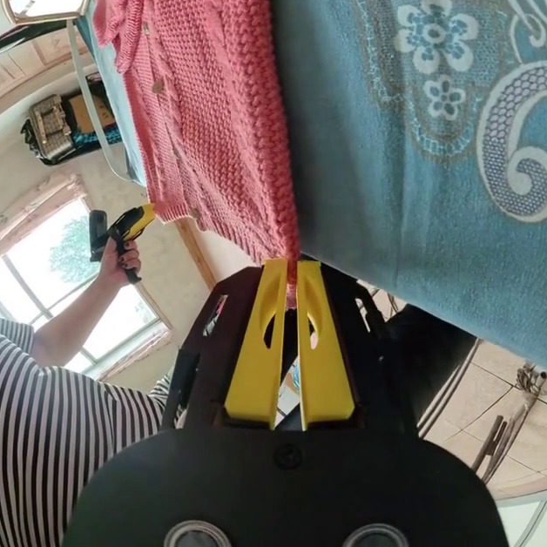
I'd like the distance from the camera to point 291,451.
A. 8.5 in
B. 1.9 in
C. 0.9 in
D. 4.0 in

B

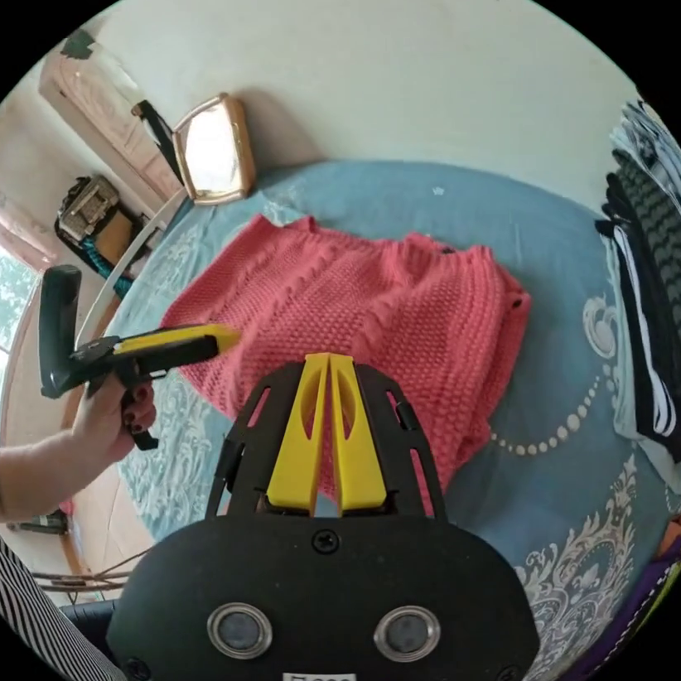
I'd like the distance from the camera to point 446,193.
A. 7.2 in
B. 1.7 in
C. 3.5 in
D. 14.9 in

D

